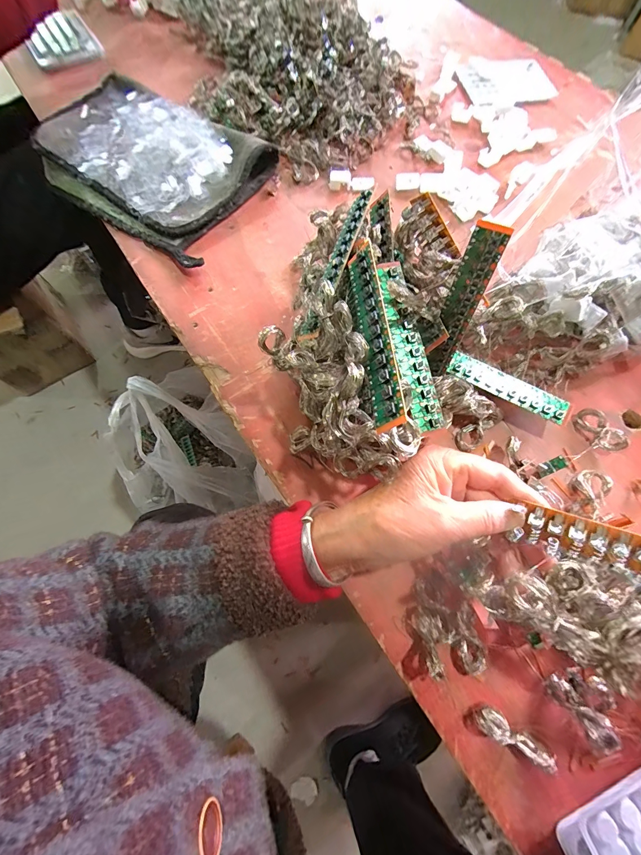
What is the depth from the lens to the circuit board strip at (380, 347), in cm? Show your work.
Opposite edges: (357, 247), (392, 428)
Real span across the line of sight ≈ 11.2 cm
Apparent span = √((392 - 357)² + (428 - 247)²) = 184 px
Focal length ≈ 340 px
Depth = focal length · real span / apparent span = 340 · 11.2 / 184 = 20.7 cm
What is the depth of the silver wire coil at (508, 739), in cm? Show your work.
Opposite edges: (473, 709), (556, 771)
Real span across the line of sight ≈ 6.7 cm
Apparent span = √((556 - 473)² + (771 - 709)²) = 104 px
Depth = focal length · real span / apparent span = 340 · 6.7 / 104 = 21.9 cm
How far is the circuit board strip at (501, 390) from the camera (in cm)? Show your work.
Opposite edges: (450, 361), (566, 415)
Real span across the line of sight ≈ 11.0 cm
Apparent span = √((566 - 450)² + (415 - 361)²) = 128 px
Depth = focal length · real span / apparent span = 340 · 11.0 / 128 = 29.2 cm
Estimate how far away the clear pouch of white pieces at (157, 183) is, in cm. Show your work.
Opposite edges: (58, 111), (234, 213)
Real span across the line of sight ≈ 25.0 cm
Apparent span = √((234 - 58)² + (213 - 111)²) = 203 px
Depth = focal length · real span / apparent span = 340 · 25.0 / 203 = 41.9 cm
